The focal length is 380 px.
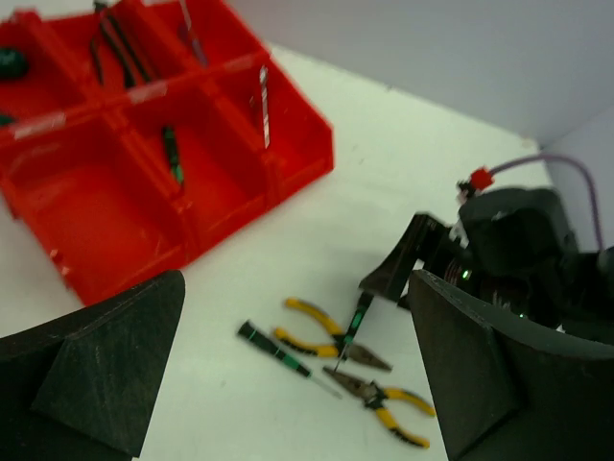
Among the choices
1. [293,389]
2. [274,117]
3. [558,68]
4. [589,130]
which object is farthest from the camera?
[589,130]

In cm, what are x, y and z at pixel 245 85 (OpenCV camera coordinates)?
(-8.8, -20.6, 51.3)

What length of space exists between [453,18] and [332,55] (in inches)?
8.24

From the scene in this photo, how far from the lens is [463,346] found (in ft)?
0.321

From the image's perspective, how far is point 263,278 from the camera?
0.462 metres

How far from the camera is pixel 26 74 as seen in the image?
422mm

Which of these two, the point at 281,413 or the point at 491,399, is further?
the point at 281,413

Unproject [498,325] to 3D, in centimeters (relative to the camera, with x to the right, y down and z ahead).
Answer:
(4.4, 2.1, 8.7)

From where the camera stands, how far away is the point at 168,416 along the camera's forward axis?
36.1 cm

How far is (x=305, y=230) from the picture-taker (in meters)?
0.517

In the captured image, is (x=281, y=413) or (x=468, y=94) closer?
(x=281, y=413)

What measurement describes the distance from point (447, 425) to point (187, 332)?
339 mm

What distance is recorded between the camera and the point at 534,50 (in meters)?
0.683

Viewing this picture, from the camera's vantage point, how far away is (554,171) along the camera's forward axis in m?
0.908

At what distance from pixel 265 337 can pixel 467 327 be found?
34.9 centimetres

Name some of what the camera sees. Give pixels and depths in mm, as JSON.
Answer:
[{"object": "green screwdriver", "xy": [173, 154], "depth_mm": 463}]

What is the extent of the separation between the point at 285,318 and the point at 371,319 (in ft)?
0.407

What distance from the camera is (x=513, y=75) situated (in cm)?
73.1
